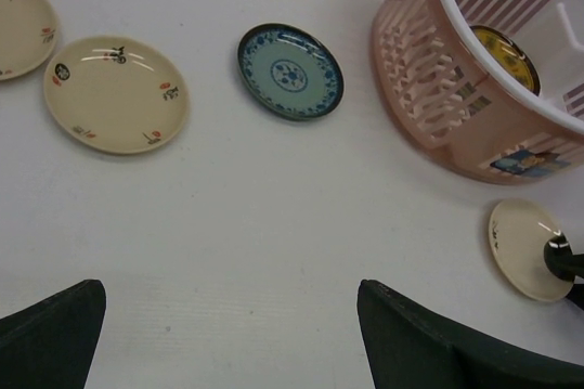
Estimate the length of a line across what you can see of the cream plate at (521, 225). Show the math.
Real span ≈ 14.9 cm
Edges: (515, 200), (540, 301)
Span in the image = √((540 − 515)² + (301 − 200)²) = 104 px
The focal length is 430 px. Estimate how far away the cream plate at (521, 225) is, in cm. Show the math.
Distance = focal length × real span / span in the image = 430 × 14.9 / 104 = 61.6 cm
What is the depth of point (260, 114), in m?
0.52
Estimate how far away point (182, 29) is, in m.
0.52
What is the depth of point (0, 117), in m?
0.41
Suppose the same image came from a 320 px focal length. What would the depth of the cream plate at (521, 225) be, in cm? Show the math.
Distance = focal length × real span / span in the image = 320 × 14.9 / 104 = 45.8 cm
